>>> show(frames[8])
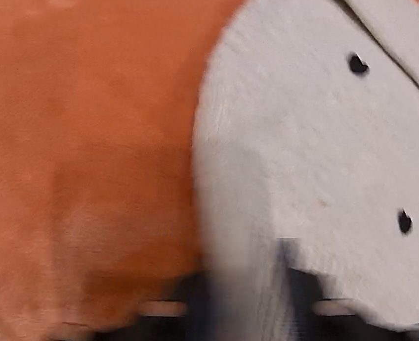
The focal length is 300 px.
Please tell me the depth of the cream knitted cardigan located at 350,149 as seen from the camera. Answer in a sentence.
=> The distance between the lens and the cream knitted cardigan located at 350,149 is 18.2 centimeters.
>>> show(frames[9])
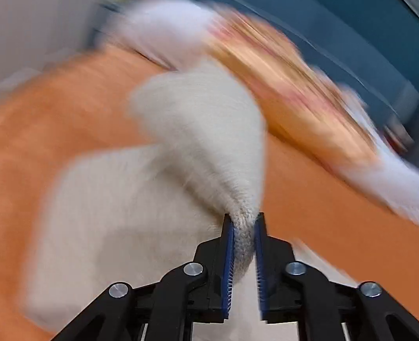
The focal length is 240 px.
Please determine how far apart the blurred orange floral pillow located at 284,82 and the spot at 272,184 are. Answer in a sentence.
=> Going straight from the blurred orange floral pillow located at 284,82 to the spot at 272,184 covers 36.4 centimeters.
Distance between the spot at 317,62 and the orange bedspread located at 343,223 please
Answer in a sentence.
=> Measured in 3D, the distance from the spot at 317,62 to the orange bedspread located at 343,223 is 124.8 centimeters.
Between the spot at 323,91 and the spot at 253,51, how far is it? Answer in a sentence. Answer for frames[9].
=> Going straight from the spot at 253,51 to the spot at 323,91 covers 28.5 centimeters.
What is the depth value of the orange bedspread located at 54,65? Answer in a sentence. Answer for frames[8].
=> From the look of it, the orange bedspread located at 54,65 is 12.8 centimeters from the camera.
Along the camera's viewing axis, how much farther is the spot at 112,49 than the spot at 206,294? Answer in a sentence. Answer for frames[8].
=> The spot at 112,49 sits deeper in the scene than the spot at 206,294, by 5.6 centimeters.
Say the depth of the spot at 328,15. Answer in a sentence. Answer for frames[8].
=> The photo places the spot at 328,15 at a depth of 22.1 centimeters.
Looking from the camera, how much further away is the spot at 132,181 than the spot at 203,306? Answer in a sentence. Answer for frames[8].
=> The front-to-back separation from the spot at 203,306 back to the spot at 132,181 is 4.9 centimeters.
